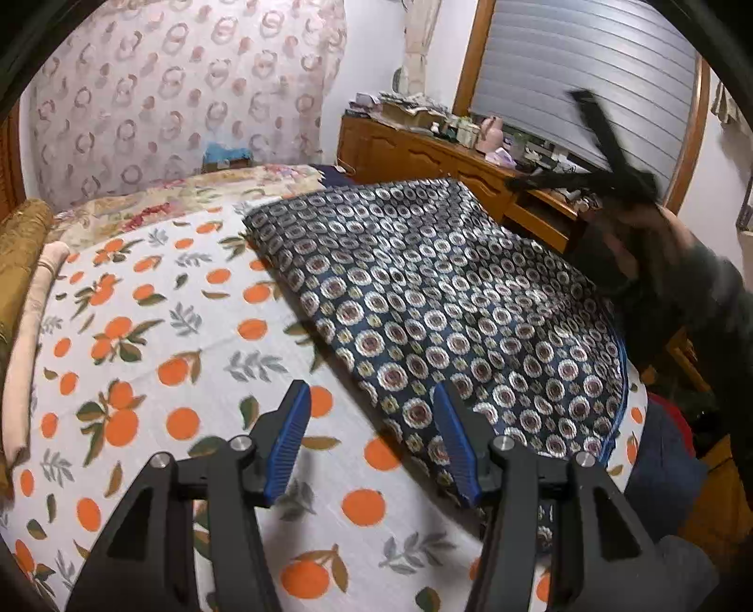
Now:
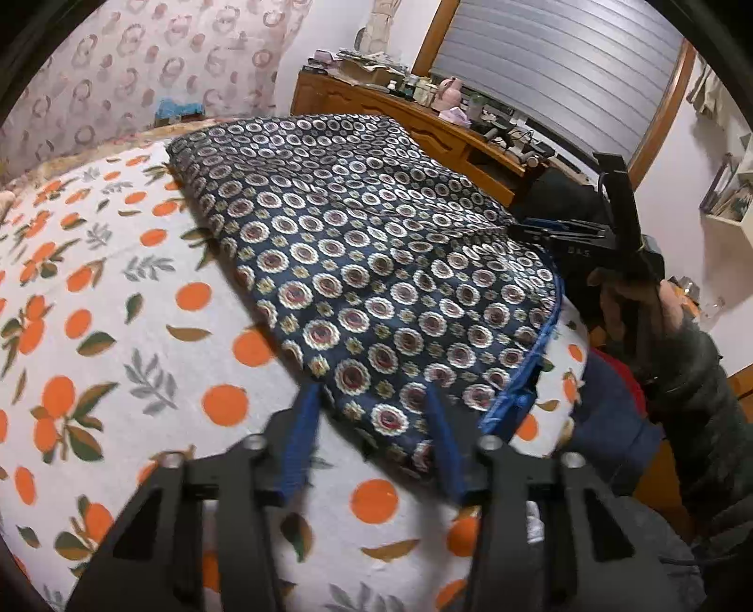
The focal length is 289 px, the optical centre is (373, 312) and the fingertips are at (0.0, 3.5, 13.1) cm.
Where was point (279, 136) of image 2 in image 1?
[362, 206]
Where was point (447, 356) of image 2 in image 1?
[546, 447]
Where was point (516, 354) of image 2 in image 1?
[596, 443]
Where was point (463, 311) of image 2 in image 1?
[552, 408]
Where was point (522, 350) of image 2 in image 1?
[600, 440]
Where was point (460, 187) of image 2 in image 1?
[533, 253]
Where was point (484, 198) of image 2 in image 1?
[554, 261]
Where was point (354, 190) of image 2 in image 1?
[444, 275]
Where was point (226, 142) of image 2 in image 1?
[312, 217]
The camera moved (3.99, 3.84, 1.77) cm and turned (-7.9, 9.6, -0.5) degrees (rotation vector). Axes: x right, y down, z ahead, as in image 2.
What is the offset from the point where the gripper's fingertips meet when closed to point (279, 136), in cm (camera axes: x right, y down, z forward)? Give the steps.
Match in image 1: (362, 206)
Lens distortion: too large to triangulate
Estimated depth ≈ 24.5 cm
Right of the camera ≈ -9.6 cm
Down from the camera ≈ -18.0 cm
Offset = (right, down, depth) - fingertips = (-9.6, -18.0, 24.5) - (0.0, 3.5, 13.1) = (-9.6, -21.5, 11.4) cm
Between the fingers? no
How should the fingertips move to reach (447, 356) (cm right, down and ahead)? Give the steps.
Match in image 1: (546, 447)
Lens distortion: too large to triangulate
Estimated depth ≈ 15.0 cm
Right of the camera ≈ 4.0 cm
Down from the camera ≈ 2.4 cm
Offset = (right, down, depth) - fingertips = (4.0, 2.4, 15.0) - (0.0, 3.5, 13.1) = (4.0, -1.1, 1.9) cm
Between the fingers? no
